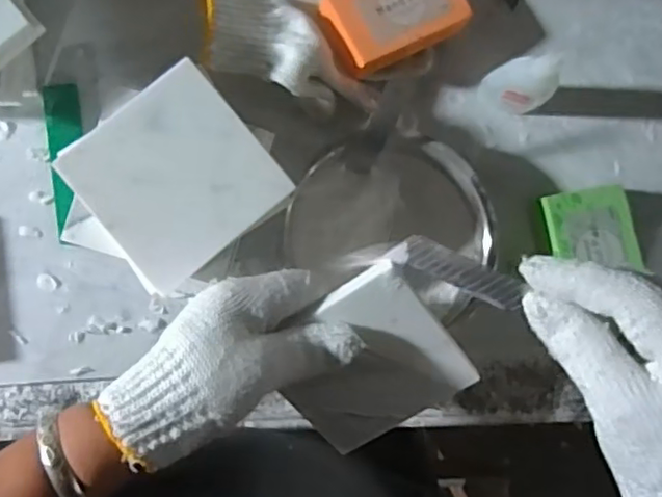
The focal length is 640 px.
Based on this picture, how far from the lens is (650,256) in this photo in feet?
1.651

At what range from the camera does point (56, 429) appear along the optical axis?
0.308 metres

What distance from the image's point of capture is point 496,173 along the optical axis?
495 millimetres

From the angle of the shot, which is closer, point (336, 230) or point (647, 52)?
point (336, 230)

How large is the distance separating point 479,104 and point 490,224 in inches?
3.99

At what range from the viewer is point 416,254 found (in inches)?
13.42

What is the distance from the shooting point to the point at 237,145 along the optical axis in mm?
364

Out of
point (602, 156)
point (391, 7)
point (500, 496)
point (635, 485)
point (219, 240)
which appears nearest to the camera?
point (635, 485)

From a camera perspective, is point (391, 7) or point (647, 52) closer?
point (391, 7)

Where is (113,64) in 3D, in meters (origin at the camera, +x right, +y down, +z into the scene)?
(-0.162, -0.137, 0.463)

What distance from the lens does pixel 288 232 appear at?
1.432 feet

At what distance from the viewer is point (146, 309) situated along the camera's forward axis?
1.498 feet

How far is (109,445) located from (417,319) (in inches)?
6.92

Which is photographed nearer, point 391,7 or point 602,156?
point 391,7

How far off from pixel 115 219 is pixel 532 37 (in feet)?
1.108

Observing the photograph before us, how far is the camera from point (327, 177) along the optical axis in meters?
0.443

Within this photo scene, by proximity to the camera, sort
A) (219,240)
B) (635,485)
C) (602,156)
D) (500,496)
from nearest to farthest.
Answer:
(635,485), (219,240), (602,156), (500,496)

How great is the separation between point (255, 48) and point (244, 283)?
0.177 meters

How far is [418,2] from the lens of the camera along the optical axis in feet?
1.461

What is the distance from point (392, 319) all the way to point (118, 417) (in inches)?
6.05

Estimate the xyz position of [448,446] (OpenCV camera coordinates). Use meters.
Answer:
(0.209, 0.355, 1.174)

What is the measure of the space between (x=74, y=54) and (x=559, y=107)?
37.1cm

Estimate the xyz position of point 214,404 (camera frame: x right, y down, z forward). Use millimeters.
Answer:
(-58, 77, 314)
